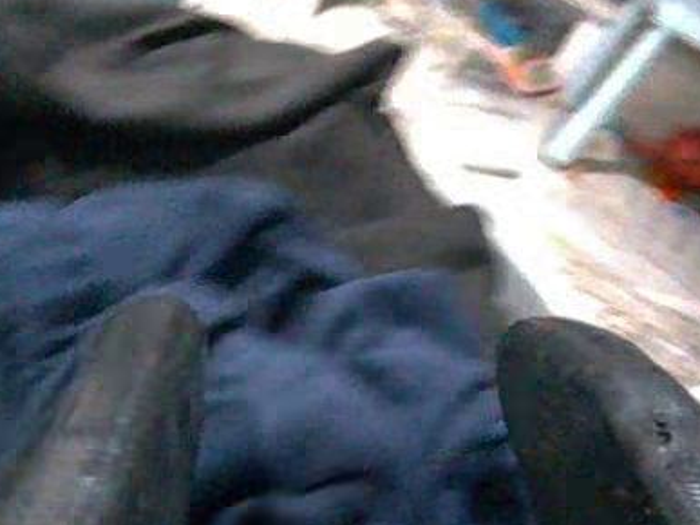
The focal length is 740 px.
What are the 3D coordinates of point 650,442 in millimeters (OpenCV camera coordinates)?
(27, 16, 66)

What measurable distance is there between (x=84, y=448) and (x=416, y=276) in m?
0.157

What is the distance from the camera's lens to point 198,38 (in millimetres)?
282

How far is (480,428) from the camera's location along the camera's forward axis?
183 mm

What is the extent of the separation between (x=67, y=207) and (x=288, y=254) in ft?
0.186

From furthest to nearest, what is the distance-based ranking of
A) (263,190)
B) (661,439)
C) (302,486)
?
1. (263,190)
2. (302,486)
3. (661,439)

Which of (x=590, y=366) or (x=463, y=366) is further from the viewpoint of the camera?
(x=463, y=366)

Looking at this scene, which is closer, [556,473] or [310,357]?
[556,473]

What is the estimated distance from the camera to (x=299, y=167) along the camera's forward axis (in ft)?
0.821

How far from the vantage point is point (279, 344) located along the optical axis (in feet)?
0.607

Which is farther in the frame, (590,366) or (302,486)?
(302,486)

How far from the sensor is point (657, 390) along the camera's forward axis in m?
0.072

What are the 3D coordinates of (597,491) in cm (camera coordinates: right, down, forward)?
(2.4, 2.3, 7.2)

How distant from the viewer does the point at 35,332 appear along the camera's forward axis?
0.153m

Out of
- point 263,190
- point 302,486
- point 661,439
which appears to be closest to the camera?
point 661,439

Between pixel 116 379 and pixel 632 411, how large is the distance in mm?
49

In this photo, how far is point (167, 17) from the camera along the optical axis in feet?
0.919

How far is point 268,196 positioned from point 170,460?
0.425 ft

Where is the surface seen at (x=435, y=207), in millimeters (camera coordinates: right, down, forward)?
(31, -20, 277)

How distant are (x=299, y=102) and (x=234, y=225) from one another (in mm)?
81

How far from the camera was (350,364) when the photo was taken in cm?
18.7

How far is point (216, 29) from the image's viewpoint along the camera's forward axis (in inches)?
11.47
